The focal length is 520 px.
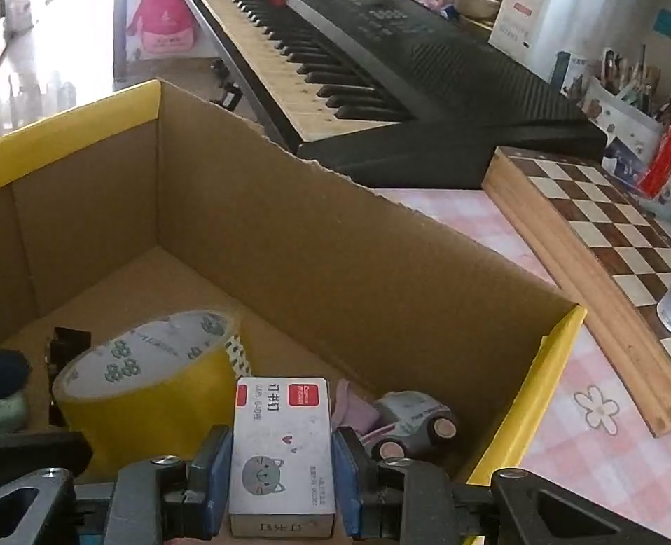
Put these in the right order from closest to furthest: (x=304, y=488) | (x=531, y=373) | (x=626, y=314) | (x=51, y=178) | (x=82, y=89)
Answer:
(x=304, y=488), (x=531, y=373), (x=51, y=178), (x=626, y=314), (x=82, y=89)

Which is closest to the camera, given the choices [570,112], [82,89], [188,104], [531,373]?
[531,373]

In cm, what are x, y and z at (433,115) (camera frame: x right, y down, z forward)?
(10.1, -16.0, 51.3)

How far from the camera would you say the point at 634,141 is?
59.7 centimetres

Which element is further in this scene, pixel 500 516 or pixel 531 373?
pixel 531 373

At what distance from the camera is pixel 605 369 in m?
0.341

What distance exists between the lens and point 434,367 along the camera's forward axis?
0.782ft

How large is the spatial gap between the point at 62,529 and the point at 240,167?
20.9 centimetres

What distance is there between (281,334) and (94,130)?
153 millimetres

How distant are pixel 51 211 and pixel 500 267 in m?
0.215

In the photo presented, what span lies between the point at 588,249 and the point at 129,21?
2.431 metres

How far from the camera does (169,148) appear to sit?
0.919 ft

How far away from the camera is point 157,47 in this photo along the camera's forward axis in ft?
7.271

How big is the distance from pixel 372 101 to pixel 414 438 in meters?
0.413

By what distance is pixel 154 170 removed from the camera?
0.962ft

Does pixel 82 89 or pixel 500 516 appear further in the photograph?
pixel 82 89

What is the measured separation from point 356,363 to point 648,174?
39.2 centimetres

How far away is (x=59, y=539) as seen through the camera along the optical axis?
66 mm

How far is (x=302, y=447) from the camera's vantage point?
0.452 ft

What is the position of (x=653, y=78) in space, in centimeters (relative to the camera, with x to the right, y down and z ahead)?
(45.5, -27.9, 60.5)

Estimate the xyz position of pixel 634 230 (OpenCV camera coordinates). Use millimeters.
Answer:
(269, -42, 414)

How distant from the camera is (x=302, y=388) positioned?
0.512 ft

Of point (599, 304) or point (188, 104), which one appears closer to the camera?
point (188, 104)
